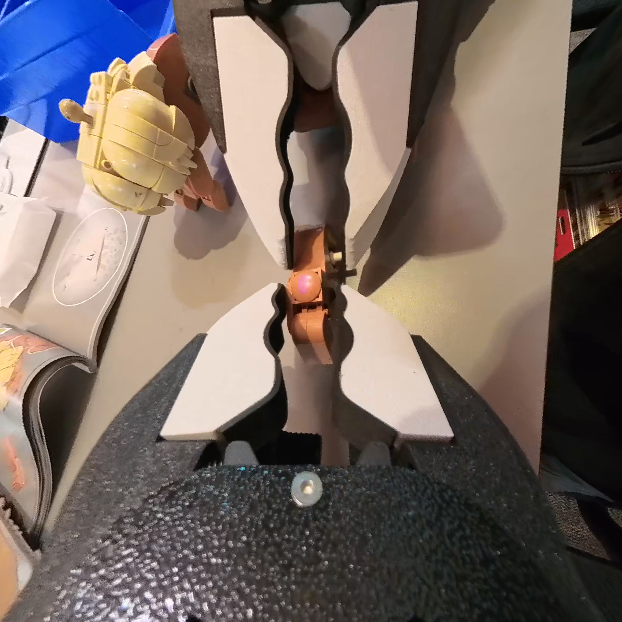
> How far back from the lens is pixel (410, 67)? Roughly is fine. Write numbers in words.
nine centimetres
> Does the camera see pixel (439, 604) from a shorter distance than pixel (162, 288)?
yes
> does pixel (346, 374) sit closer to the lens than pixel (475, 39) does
yes
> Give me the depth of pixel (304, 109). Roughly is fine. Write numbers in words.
thirteen centimetres
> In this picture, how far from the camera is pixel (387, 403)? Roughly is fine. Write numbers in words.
seven centimetres
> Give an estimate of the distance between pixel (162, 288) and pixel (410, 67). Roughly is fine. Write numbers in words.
twenty-two centimetres
